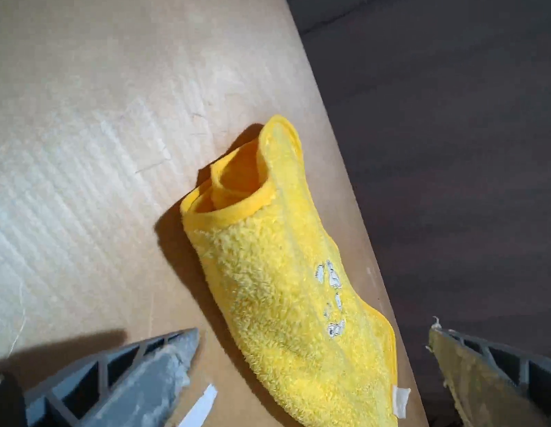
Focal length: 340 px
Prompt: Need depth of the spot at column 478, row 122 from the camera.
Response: The spot at column 478, row 122 sits about 818 millimetres away.

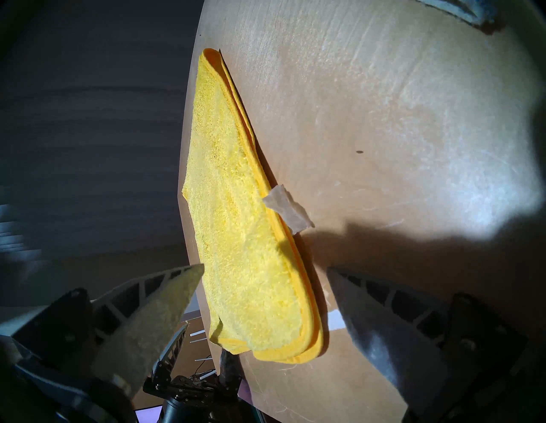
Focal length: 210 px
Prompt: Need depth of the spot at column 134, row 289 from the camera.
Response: The spot at column 134, row 289 sits about 74 millimetres away.

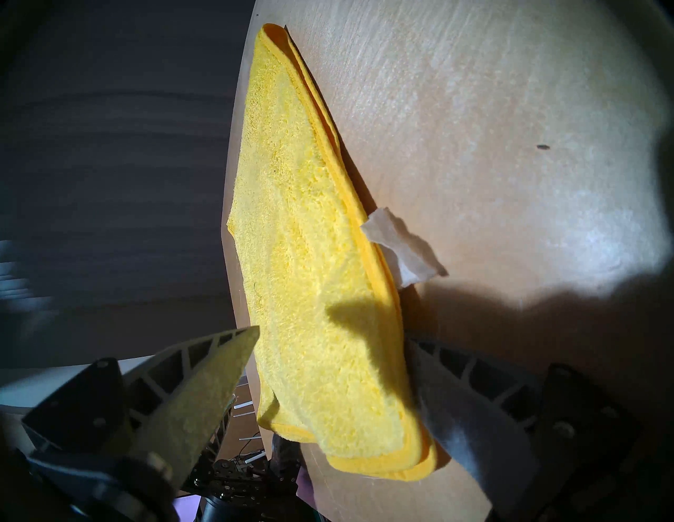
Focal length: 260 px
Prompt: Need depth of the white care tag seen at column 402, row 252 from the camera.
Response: The white care tag seen at column 402, row 252 sits about 100 millimetres away.

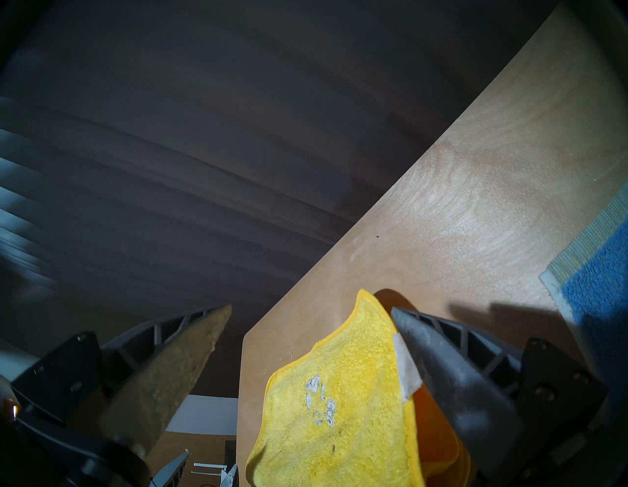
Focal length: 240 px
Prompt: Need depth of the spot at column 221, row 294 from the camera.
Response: The spot at column 221, row 294 sits about 1552 millimetres away.

